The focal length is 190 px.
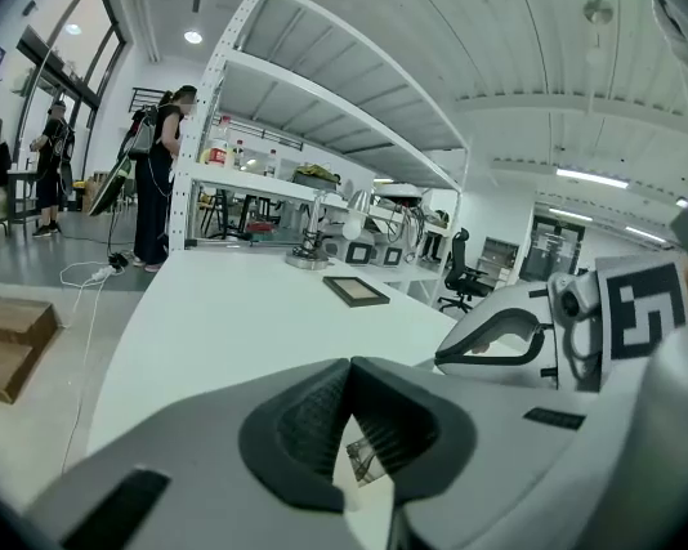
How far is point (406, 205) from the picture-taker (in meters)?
1.180

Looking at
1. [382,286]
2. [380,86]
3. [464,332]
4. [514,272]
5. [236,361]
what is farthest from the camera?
[514,272]

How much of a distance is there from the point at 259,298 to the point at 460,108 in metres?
3.083

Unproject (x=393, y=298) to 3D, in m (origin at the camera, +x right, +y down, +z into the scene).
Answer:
(0.127, 0.061, 0.490)

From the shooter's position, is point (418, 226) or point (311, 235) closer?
point (311, 235)

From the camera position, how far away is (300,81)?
1.634 feet

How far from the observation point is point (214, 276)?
40.1 centimetres

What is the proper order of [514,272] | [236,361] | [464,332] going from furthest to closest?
1. [514,272]
2. [236,361]
3. [464,332]

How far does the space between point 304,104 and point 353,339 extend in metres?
0.971

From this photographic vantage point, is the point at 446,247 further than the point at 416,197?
Yes

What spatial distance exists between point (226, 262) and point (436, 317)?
568mm

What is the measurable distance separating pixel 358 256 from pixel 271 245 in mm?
563

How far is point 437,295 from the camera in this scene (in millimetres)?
2995

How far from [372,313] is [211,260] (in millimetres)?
455

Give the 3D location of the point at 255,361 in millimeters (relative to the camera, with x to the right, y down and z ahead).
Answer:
(-104, 103, 212)

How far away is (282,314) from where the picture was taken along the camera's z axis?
323 millimetres

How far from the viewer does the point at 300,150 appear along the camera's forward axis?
16.390ft

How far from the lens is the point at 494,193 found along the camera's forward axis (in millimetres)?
3896

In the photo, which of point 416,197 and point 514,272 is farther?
point 514,272

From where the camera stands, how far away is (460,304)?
2.379 meters

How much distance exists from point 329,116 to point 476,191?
511.2 cm

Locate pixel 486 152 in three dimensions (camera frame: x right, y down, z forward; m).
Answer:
(2.782, -2.344, 2.824)

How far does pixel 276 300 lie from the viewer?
364mm
